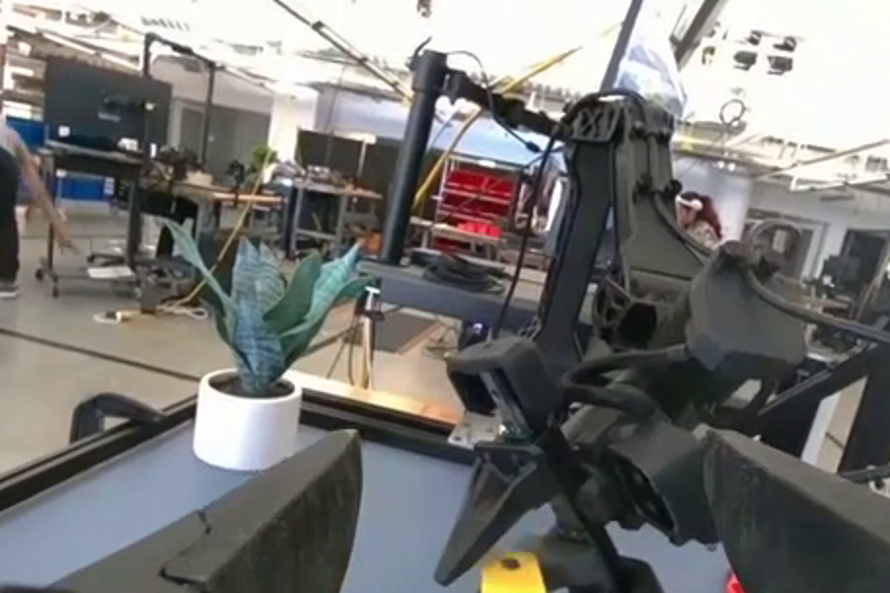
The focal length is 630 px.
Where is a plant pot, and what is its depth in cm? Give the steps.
Location: (246, 426)
Edge pixels: (195, 415), (298, 427)
Apparent span = sqrt((298 - 195)**2 + (427 - 415)**2) = 104 px
Real span ~ 9.9 cm
Depth = focal length * real span / apparent span = 630 * 9.9 / 104 = 60.0 cm
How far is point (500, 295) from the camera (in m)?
1.122
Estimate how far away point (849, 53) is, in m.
4.049
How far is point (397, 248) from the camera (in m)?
1.232
